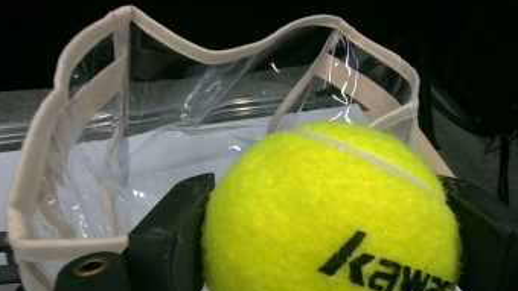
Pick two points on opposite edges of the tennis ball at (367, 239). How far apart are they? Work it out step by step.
Actual span ≈ 6.0 cm
Opposite edges: (203, 239), (459, 239)
Span in the image = 459 − 203 = 256 px
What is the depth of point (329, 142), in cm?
7.4
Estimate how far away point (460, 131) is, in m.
1.47
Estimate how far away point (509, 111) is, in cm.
142.1
